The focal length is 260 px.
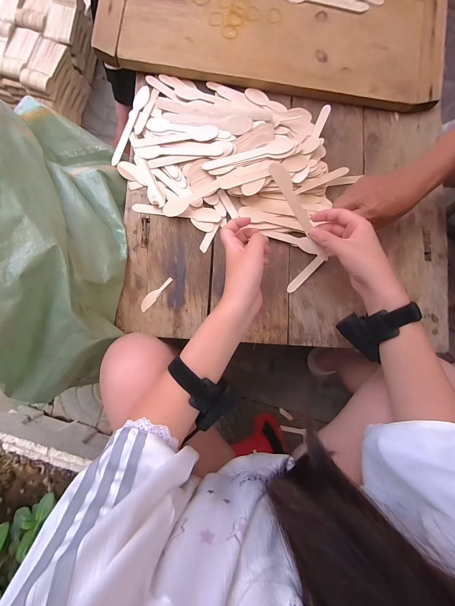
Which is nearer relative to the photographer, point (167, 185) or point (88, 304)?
point (88, 304)

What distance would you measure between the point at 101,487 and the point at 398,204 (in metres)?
0.507

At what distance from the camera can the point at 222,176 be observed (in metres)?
0.443

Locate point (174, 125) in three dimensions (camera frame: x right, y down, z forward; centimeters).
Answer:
(-9.5, -31.8, 46.2)

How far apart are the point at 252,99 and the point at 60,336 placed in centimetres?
52.0

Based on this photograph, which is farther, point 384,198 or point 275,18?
point 275,18

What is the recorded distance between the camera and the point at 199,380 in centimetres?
30.3

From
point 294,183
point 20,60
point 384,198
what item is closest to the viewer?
point 384,198

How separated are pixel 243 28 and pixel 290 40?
3.50 inches

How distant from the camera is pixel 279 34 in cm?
47.3

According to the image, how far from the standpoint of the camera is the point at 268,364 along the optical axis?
2.729 ft

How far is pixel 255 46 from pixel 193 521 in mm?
708

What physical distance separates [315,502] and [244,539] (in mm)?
63

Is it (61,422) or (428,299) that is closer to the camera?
(428,299)

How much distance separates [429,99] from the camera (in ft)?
1.606

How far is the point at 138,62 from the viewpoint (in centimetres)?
46.5

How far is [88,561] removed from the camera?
0.165 meters

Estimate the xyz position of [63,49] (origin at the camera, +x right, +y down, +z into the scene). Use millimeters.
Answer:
(-484, -750, 762)

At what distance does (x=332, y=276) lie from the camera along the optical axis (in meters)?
0.457

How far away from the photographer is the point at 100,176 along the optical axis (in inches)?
17.47

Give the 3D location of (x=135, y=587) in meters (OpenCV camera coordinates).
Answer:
(-0.063, 0.194, 0.176)

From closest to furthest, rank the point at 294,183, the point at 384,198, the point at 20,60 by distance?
the point at 384,198, the point at 294,183, the point at 20,60

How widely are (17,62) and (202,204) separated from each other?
0.802 m
